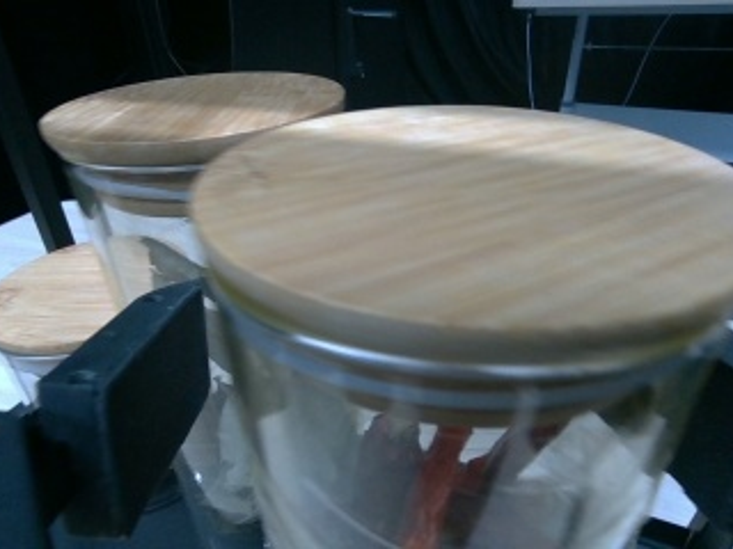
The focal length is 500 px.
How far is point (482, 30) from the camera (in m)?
1.73
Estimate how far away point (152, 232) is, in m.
0.10
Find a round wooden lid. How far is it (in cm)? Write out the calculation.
Pixel: (161, 122)
Edge pixels: (43, 136), (341, 103)
Span in pixels = sqrt((341 - 43)**2 + (136 - 103)**2) = 300 px
Actual span ~ 6.0 cm
Distance from the camera = focal length * actual span / span in pixels = 500 * 6.0 / 300 = 10.0 cm
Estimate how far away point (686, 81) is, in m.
1.58
